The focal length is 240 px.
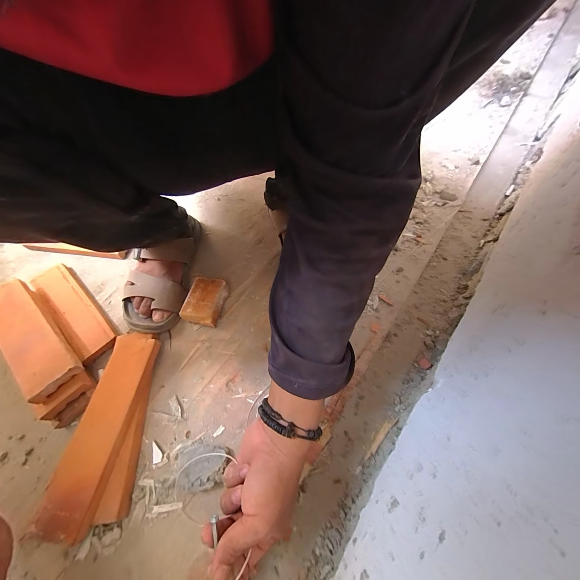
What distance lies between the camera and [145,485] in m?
0.303

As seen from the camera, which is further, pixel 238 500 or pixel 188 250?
pixel 188 250

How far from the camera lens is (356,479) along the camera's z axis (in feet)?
0.990

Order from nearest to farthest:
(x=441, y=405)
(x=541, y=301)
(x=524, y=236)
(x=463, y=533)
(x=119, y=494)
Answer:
(x=463, y=533)
(x=541, y=301)
(x=441, y=405)
(x=524, y=236)
(x=119, y=494)

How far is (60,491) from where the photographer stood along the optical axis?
0.276 meters

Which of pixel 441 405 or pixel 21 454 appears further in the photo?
pixel 21 454

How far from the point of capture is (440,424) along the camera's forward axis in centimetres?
17.3

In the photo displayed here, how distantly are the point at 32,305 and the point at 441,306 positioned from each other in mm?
657

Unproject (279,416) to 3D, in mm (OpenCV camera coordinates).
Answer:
(-10, 117, 225)

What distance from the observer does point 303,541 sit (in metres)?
0.277

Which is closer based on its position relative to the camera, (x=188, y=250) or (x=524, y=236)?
(x=524, y=236)

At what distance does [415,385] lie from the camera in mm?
350

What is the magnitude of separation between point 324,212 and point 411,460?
7.89 inches

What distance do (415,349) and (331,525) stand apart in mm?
249

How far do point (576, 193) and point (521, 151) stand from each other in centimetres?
57.5

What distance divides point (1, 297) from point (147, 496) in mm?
384

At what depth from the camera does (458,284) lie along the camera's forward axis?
0.423 meters

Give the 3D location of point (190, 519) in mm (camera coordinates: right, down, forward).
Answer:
(-116, 268, 285)

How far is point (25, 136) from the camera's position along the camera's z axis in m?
0.150

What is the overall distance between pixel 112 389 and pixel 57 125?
30.7 cm

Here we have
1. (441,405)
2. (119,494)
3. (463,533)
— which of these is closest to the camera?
(463,533)

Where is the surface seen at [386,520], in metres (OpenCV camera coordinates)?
(0.065, 0.156, 0.165)

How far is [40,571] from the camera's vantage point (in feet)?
0.888
